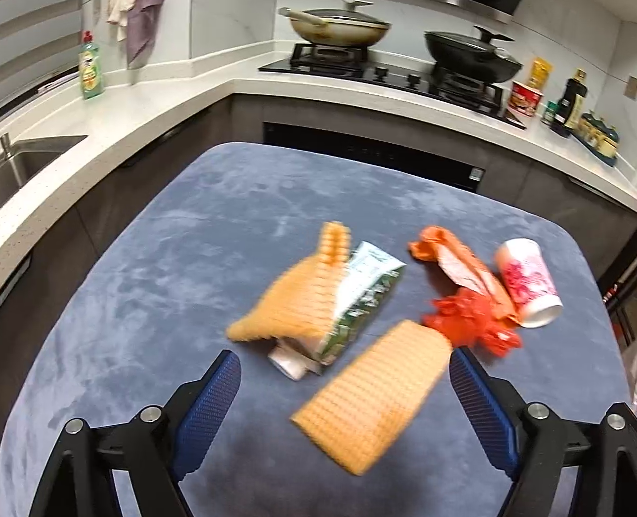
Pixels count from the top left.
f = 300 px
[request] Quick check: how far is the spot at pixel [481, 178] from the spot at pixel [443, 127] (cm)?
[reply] 17.5 cm
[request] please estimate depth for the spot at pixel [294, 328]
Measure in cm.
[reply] 15.4 cm
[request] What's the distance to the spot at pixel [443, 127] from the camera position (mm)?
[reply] 631 mm
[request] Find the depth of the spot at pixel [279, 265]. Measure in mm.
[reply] 310 mm
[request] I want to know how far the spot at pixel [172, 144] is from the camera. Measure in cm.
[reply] 54.2 cm
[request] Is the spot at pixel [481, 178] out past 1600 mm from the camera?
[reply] no
